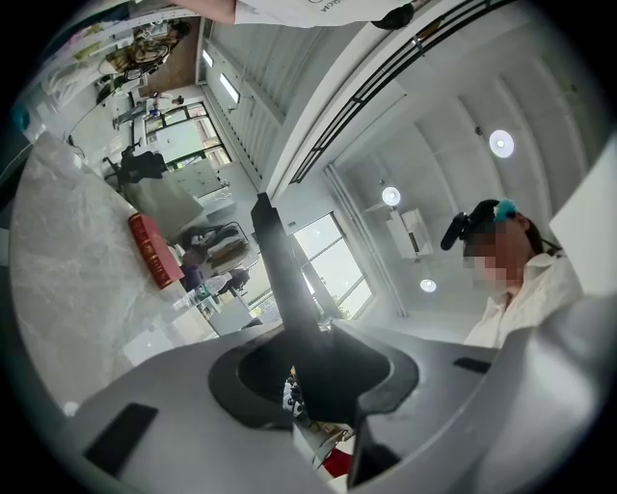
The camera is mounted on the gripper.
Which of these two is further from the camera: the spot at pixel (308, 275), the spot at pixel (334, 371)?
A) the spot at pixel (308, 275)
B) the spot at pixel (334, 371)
A) the spot at pixel (308, 275)

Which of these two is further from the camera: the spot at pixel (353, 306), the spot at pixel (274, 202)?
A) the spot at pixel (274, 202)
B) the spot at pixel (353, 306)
B) the spot at pixel (353, 306)

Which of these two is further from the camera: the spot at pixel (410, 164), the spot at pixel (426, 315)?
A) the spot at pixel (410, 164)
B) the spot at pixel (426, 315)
B) the spot at pixel (426, 315)

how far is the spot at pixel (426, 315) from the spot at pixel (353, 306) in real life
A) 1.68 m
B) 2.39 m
B) 2.39 m

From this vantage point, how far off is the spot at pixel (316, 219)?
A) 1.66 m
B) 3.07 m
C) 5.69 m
B) 3.07 m

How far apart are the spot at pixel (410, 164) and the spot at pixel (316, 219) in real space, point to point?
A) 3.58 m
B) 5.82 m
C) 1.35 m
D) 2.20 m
D) 2.20 m

